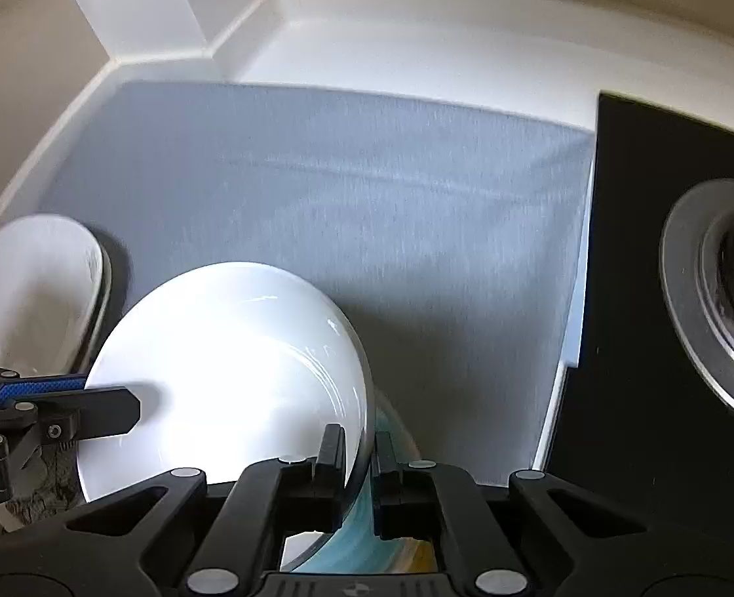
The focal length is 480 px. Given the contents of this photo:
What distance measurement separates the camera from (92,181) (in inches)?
16.71

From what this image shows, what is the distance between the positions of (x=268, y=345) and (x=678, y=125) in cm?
40.8

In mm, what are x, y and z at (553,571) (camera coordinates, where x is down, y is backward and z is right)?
(41, -61, 29)

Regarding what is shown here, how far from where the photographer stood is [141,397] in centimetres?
16.8

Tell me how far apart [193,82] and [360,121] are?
209 mm

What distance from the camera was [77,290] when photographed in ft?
1.106

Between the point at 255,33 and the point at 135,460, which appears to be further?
the point at 255,33

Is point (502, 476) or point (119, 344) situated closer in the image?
point (119, 344)

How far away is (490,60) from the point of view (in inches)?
16.91

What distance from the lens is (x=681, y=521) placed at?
0.713 feet

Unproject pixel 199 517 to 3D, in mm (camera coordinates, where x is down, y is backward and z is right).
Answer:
(41, -80, -31)

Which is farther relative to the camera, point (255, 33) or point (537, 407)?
point (255, 33)

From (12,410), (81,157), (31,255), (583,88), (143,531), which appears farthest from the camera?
(81,157)

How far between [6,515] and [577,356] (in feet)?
1.365

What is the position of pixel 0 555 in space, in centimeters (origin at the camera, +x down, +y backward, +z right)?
(3.6, -4.7, -5.2)

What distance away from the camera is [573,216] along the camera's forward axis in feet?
1.029

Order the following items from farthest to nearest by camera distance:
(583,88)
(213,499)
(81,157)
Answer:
(81,157) → (583,88) → (213,499)

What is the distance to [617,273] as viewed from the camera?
0.299 m

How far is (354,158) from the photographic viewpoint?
0.382m

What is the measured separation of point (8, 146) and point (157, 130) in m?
0.162

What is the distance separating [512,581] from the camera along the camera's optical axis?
53mm

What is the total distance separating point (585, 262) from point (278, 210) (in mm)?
228

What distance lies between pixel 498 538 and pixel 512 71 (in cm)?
45.1
